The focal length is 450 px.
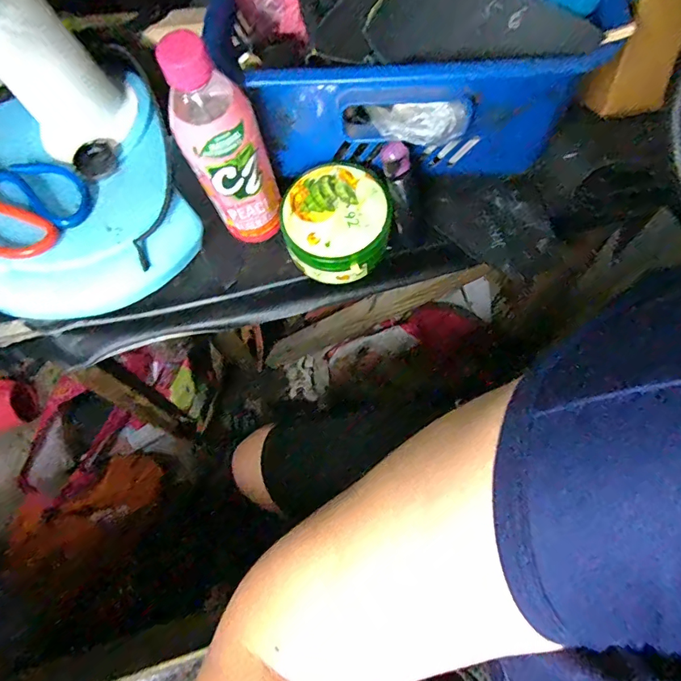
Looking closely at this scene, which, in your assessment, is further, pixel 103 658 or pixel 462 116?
pixel 103 658

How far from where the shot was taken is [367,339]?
1.025 metres

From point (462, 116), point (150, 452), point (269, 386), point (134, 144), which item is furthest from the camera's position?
point (269, 386)

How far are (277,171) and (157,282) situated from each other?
0.160 meters

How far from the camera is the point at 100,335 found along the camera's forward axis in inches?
18.29

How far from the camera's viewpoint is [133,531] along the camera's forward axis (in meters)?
0.908

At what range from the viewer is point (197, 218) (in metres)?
0.443

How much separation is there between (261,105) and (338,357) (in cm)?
72.3

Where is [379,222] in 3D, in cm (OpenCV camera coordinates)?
(3.5, -10.5, 40.2)

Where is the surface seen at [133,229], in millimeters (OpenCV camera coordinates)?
(-191, -103, 417)

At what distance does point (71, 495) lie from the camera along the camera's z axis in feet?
2.827

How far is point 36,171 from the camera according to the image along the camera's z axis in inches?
16.98

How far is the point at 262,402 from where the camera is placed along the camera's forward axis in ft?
3.558

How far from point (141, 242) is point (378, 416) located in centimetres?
76.9

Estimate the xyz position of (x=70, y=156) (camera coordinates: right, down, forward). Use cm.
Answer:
(-26.3, -17.9, 43.9)

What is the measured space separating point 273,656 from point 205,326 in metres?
0.344

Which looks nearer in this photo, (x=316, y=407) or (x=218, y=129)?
(x=218, y=129)

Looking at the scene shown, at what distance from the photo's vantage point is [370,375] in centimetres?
106.0

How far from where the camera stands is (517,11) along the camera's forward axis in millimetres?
332

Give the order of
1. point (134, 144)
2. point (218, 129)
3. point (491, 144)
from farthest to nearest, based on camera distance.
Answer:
1. point (134, 144)
2. point (491, 144)
3. point (218, 129)

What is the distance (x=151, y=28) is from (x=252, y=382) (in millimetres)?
757

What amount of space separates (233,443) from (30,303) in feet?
2.328

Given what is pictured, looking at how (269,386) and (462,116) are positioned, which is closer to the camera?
(462,116)
